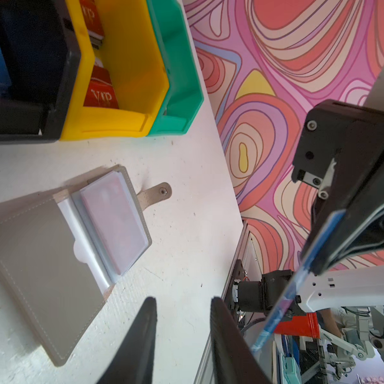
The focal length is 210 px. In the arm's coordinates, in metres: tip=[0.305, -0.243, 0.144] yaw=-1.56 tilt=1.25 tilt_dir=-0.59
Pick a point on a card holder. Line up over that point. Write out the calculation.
Card holder: pixel (34, 265)
Spot straight below the gripper: (37, 307)
Offset right in the image ≈ -0.008 m
Offset up in the image ≈ 0.025 m
Image right, in the arm's axes = (cos(yaw), sin(yaw)) = (cos(-1.56), sin(-1.56)) = (0.011, -1.000)
Image up, in the arm's axes = (-sin(yaw), cos(yaw)) = (1.000, 0.011)
Move = offset right × image right + offset up × image up = -0.008 × (0.011, -1.000) + 0.025 × (1.000, 0.011) = (0.025, 0.008) m
Goal = tip + move = (0.305, -0.243) + (0.025, 0.008) = (0.330, -0.235) m
Length of the move = √(0.025² + 0.008²) = 0.026 m
Lined up before moving (within 0.02 m)? 0.026 ≥ 0.02, so no
